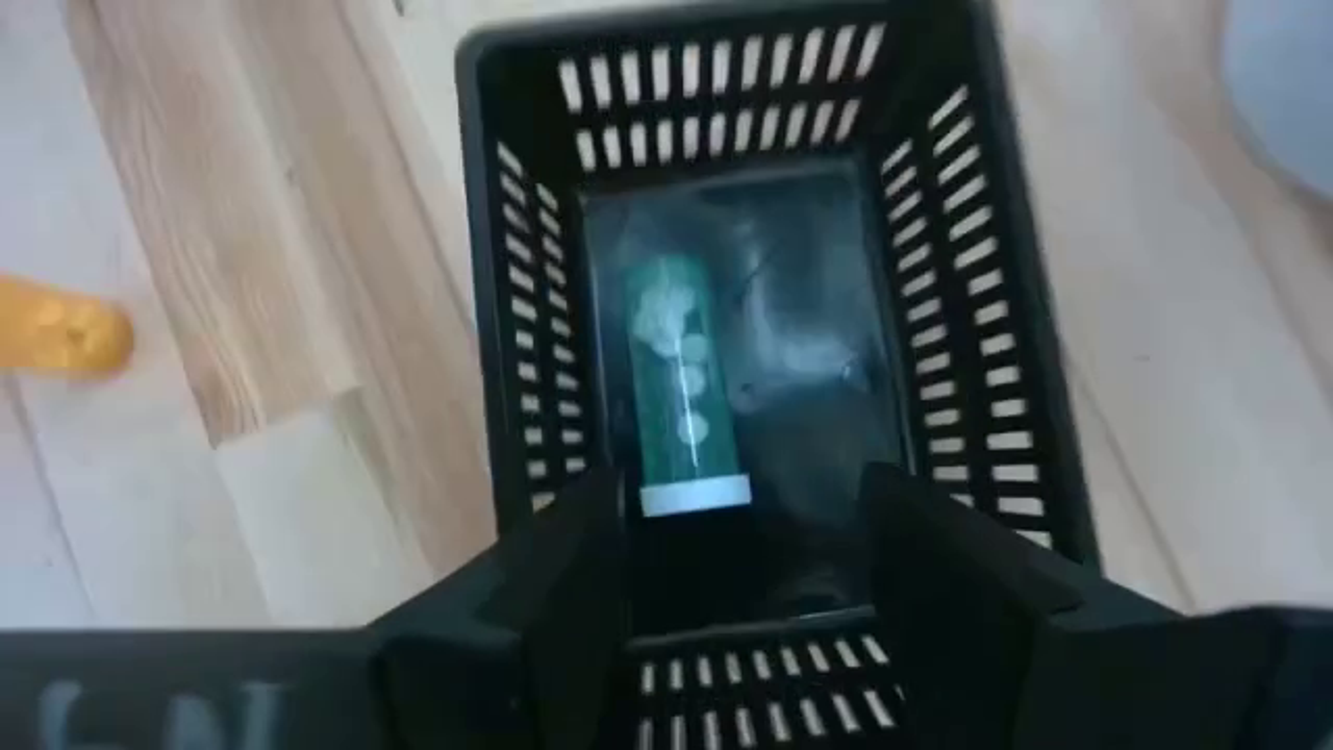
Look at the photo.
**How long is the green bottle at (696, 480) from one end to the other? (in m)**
0.067

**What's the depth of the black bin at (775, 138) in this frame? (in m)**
0.179

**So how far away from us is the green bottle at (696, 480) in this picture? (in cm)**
16.2

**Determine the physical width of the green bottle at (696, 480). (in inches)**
0.9

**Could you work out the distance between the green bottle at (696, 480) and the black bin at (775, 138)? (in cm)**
9.3

